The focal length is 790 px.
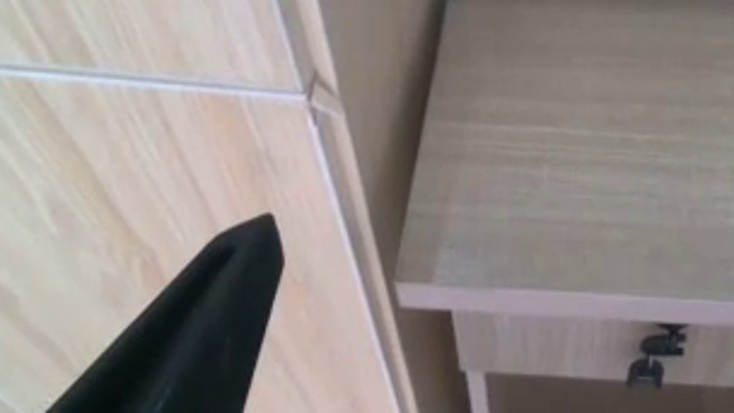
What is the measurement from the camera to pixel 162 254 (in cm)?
59.5

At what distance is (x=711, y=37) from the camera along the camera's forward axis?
1.907 ft

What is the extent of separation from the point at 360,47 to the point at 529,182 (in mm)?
137

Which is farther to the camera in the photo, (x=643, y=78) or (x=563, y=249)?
(x=643, y=78)

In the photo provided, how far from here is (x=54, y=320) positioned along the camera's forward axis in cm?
72.2

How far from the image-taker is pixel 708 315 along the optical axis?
0.451 metres

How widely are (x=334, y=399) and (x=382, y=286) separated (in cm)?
21.0

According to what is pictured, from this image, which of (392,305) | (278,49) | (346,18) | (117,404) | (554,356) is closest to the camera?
(117,404)

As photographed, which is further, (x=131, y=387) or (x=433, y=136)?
(x=433, y=136)

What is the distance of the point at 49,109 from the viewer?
491 mm

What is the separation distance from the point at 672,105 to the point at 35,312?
53.8 centimetres

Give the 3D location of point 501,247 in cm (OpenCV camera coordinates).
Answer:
(8.2, 2.6, 48.8)

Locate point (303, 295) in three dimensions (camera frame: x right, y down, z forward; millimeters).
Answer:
(-44, 66, 598)

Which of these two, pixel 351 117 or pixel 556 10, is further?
pixel 556 10

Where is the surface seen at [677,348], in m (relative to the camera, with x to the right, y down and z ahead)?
(0.199, 0.092, 0.488)

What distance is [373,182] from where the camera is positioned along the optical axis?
0.529 meters

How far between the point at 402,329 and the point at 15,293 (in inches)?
12.16

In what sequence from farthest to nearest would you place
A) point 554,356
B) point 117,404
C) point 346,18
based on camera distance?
1. point 554,356
2. point 346,18
3. point 117,404

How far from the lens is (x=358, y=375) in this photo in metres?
0.689

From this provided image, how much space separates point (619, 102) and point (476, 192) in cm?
12.8

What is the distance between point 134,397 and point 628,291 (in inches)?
15.79

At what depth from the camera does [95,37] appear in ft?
1.435

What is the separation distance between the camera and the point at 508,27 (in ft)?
2.005
